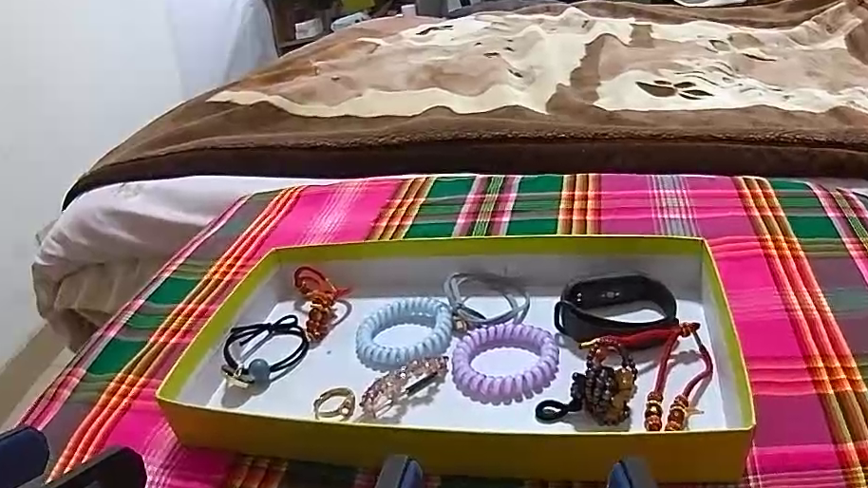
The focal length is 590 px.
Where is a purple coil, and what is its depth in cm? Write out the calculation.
Pixel: (496, 390)
Endpoints: (451, 363), (558, 363)
Size in pixels = 558 - 451 = 107 px
Physical size ≈ 5.4 cm
Depth = focal length · physical size / size in pixels = 590 · 5.4 / 107 = 29.8 cm
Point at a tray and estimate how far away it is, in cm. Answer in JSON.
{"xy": [448, 433], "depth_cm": 22.6}
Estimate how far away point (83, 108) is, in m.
1.27
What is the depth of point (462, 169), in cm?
62.1
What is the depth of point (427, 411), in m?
0.28
